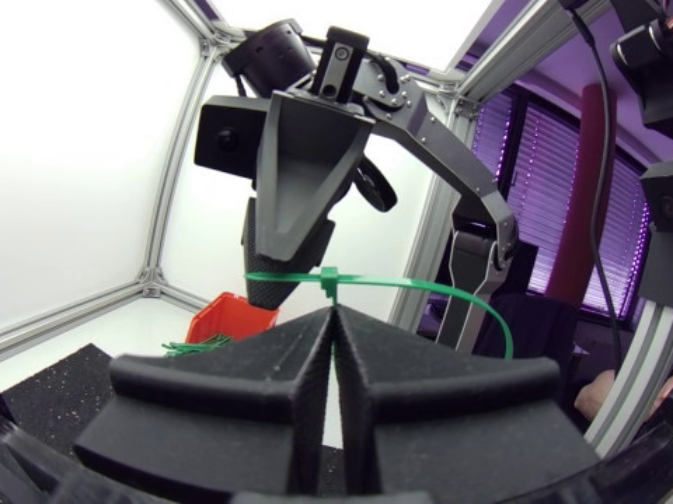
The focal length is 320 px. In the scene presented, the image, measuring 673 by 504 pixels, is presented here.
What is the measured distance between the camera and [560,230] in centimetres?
244.9

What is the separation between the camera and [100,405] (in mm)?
348

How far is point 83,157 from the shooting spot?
1.543ft

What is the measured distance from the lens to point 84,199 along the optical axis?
513mm

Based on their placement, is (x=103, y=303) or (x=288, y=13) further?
(x=103, y=303)

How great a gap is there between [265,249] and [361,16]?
64.9 cm

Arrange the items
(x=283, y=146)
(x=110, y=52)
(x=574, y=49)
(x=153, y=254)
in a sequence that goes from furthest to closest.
(x=574, y=49) > (x=153, y=254) > (x=110, y=52) > (x=283, y=146)

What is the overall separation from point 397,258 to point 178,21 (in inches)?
33.15

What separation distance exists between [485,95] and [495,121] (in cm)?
205.9

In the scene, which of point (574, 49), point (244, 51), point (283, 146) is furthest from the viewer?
point (574, 49)

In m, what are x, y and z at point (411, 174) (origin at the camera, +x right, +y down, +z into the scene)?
(0.194, -0.199, 0.787)

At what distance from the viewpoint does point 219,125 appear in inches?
6.62

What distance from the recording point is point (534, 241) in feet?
8.155

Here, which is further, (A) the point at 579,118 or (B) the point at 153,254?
(A) the point at 579,118

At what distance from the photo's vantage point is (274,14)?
1.872 ft

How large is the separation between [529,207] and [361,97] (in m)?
2.805

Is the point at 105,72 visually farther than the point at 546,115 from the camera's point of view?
No

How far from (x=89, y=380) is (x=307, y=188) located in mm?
542

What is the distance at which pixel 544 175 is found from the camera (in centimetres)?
240.2

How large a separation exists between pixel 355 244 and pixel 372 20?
0.542 m

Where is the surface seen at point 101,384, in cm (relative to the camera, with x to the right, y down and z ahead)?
(-39.1, 23.3, 39.4)

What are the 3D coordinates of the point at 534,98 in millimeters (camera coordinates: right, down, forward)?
(1771, -1320, 2172)

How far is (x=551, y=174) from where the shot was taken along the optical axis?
94.28 inches
